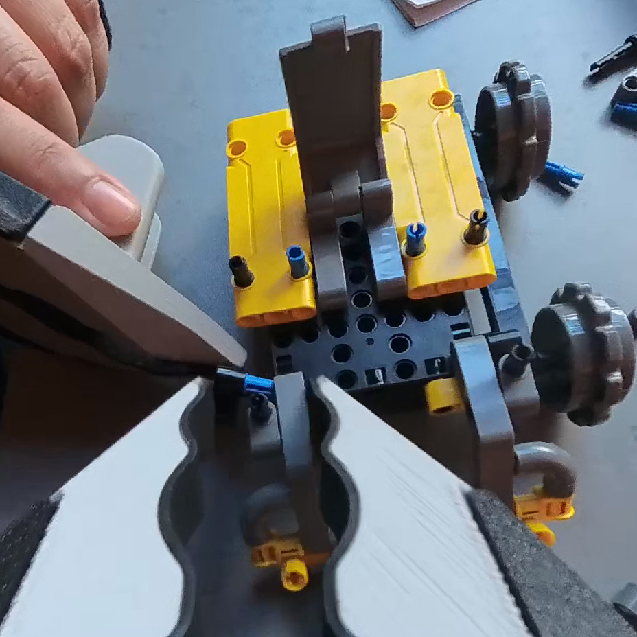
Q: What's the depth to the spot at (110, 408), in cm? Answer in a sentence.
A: Along the camera's viewing axis, the spot at (110, 408) is 18.1 centimeters out.
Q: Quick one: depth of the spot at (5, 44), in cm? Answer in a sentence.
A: In camera coordinates, the spot at (5, 44) has a depth of 16.3 centimeters.
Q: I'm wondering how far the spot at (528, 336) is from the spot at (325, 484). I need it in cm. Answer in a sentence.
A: Measured point to point, the spot at (325, 484) and the spot at (528, 336) are 8.4 centimeters apart.
